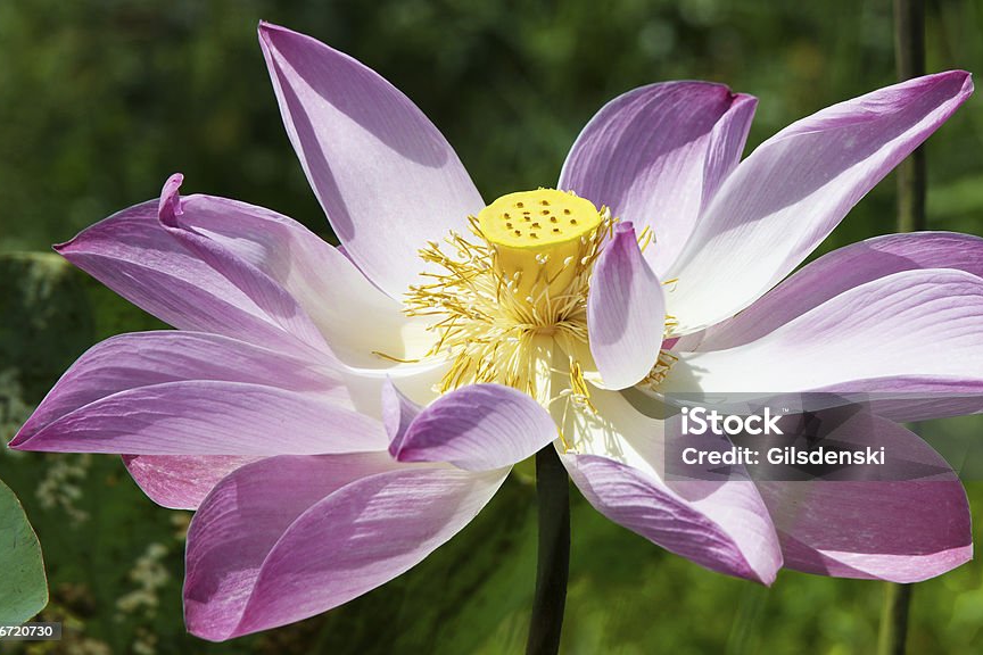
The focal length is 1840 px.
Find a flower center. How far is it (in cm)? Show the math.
Location: (514, 293)
Edge pixels: (482, 380), (554, 191)
Apparent span = √((554 - 482)² + (380 - 191)²) = 202 px
Actual span ≈ 4.5 cm
Distance = focal length × actual span / apparent span = 1840 × 4.5 / 202 = 41.0 cm
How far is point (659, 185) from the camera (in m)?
0.42
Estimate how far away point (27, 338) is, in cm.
44.4
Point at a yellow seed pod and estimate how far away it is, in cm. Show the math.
Location: (539, 238)
Edge pixels: (493, 245), (601, 223)
Apparent span = √((601 - 493)² + (245 - 223)²) = 110 px
Actual span ≈ 2.4 cm
Distance = focal length × actual span / apparent span = 1840 × 2.4 / 110 = 40.1 cm
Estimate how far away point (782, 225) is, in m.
0.38
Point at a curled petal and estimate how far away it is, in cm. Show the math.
Location: (242, 280)
Edge pixels: (77, 234), (427, 339)
Apparent span = √((427 - 77)² + (339 - 234)²) = 365 px
Actual span ≈ 7.3 cm
Distance = focal length × actual span / apparent span = 1840 × 7.3 / 365 = 36.8 cm
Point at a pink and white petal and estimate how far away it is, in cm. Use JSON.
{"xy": [889, 342], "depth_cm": 34.4}
